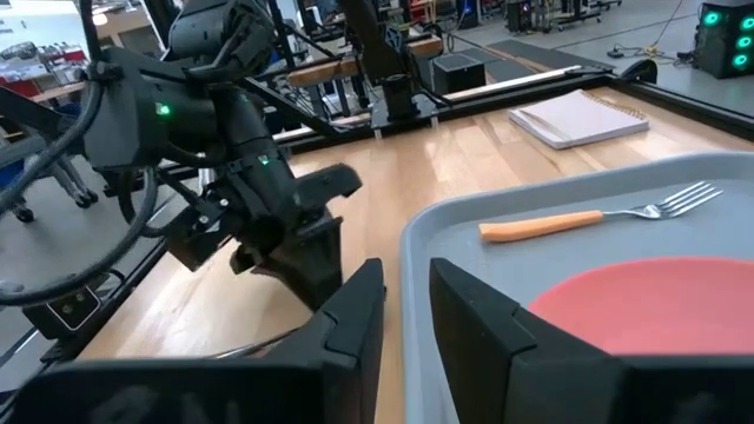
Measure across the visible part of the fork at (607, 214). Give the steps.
Physical size: about 21.5 cm
Edge pixels: (483, 238), (721, 193)
Size in the image = sqrt((721 - 483)^2 + (238 - 193)^2) = 242 px
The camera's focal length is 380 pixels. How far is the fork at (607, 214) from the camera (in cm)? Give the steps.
Depth = focal length * physical size / size in the image = 380 * 21.5 / 242 = 33.8 cm
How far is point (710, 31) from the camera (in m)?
2.842
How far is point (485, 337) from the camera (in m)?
0.072
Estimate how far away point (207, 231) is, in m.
0.275
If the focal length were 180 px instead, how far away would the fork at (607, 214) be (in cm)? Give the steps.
Depth = focal length * physical size / size in the image = 180 * 21.5 / 242 = 16.0 cm
